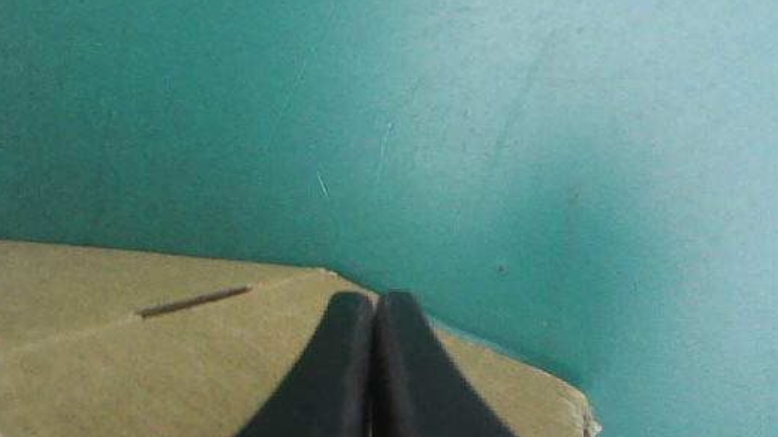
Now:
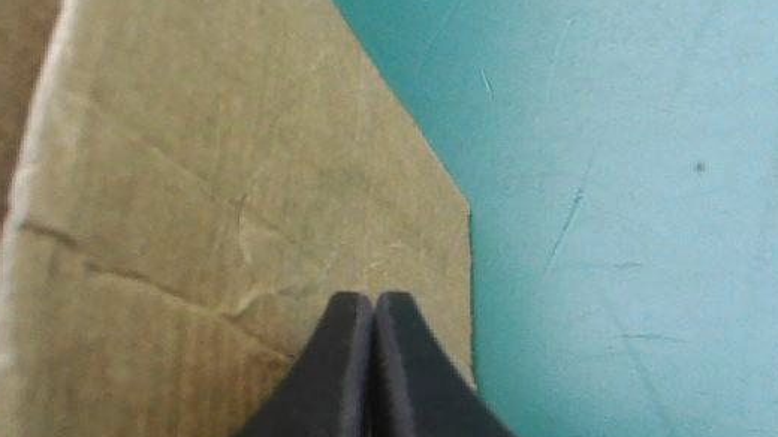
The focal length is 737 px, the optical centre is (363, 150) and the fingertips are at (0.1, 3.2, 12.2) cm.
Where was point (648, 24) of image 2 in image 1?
[457, 131]
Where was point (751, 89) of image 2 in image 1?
[542, 197]
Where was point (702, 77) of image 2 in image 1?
[503, 185]
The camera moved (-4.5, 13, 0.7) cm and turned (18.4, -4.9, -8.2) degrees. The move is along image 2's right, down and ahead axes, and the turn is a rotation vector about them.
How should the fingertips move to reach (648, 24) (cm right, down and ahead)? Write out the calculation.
In image 1: (457, 131)
Lens distortion: small
Corrected for the turn = (457, 131) rotated by (-18.4, 4.9, 8.2) degrees = (513, 395)
Parallax in y = 395 - 24 = 371 px
Pixels from centre = 395 - 150 = 245 px
Depth = (focal length · move down - pixels from centre · move ahead) / parallax = (737 · 13 - 245 · 0.7) / 371 = (9581 - 171.5) / 371 = 9409.5 / 371 = 25.4 cm
Right of the camera = (x - centre x) · depth / focal length = (648 - 363) · 25.4 / 737 = 9.8 cm
Down from the camera = (y - centre y) · depth / focal length = (24 - 150) · 25.4 / 737 = -4.3 cm
From the fingertips = (right, down, depth) - fingertips = (9.8, -4.3, 25.4) - (0.1, 3.2, 12.2) = (9.7, -7.5, 13.2) cm
Is that point where the fingertips would close? no
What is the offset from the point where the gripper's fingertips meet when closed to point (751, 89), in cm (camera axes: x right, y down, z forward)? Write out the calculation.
In image 1: (542, 197)
Lens distortion: small
Corrected for the turn = (542, 197) rotated by (-18.4, 4.9, 8.2) degrees = (601, 486)
Parallax in y = 486 - 89 = 397 px
Pixels from centre = 486 - 150 = 336 px
Depth = (focal length · move down - pixels from centre · move ahead) / parallax = (737 · 13 - 336 · 0.7) / 397 = (9581 - 235.2) / 397 = 9345.8 / 397 = 23.5 cm
Right of the camera ≈ 12.2 cm
Down from the camera ≈ -2.0 cm
From the fingertips = (right, down, depth) - fingertips = (12.2, -2.0, 23.5) - (0.1, 3.2, 12.2) = (12.1, -5.2, 11.3) cm
Is that point where the fingertips would close? no
